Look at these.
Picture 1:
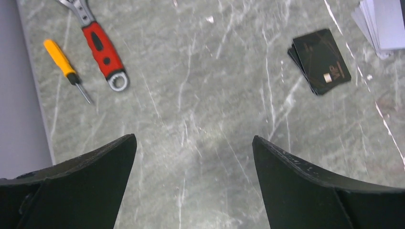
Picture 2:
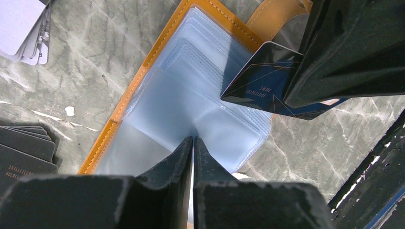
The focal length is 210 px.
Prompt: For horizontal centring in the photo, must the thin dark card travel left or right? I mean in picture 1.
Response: left

